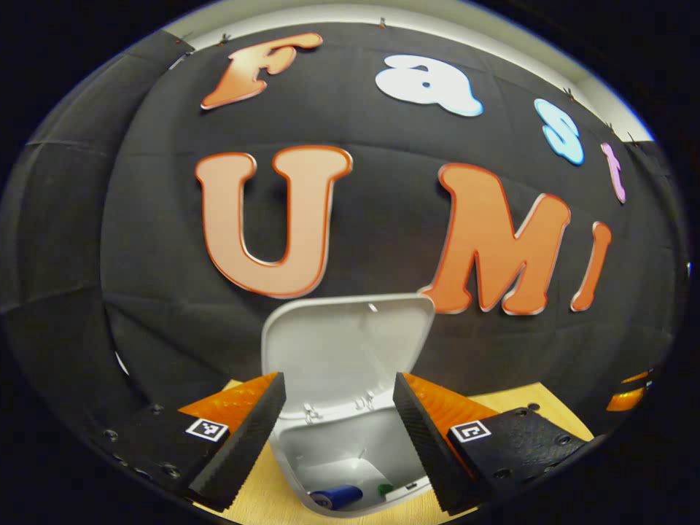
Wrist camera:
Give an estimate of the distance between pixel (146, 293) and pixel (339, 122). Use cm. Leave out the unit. 59.6
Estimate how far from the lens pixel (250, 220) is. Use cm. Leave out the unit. 39.6
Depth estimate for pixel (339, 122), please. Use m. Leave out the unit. 0.360
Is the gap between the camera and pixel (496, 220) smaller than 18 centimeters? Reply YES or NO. NO
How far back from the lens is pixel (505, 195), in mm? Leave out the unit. 378
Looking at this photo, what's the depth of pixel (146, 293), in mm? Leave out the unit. 391
